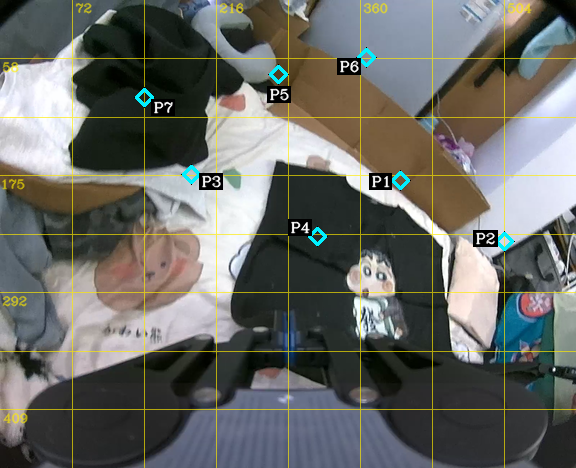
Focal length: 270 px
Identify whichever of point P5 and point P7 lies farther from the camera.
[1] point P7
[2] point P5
2
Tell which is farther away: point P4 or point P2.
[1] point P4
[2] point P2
2
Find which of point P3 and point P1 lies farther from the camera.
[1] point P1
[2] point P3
1
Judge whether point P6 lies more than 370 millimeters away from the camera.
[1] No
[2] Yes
2
